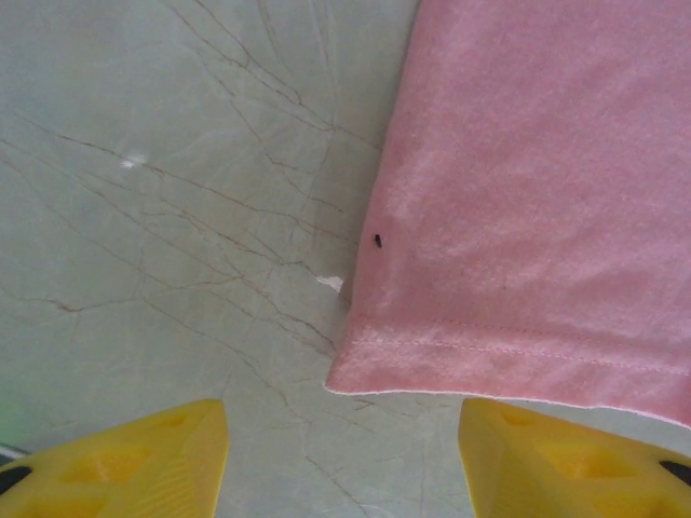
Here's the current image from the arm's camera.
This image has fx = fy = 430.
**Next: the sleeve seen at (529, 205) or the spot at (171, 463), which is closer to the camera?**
the spot at (171, 463)

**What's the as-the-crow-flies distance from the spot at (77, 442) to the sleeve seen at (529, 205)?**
4.1 in

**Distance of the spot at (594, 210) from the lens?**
4.0 in

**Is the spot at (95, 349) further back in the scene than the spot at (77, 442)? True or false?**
true

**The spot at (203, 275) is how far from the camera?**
4.1 in

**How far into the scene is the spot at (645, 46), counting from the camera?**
3.4 in

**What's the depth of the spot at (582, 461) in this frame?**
2.8 in

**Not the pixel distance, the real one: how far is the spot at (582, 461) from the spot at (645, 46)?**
3.2 in

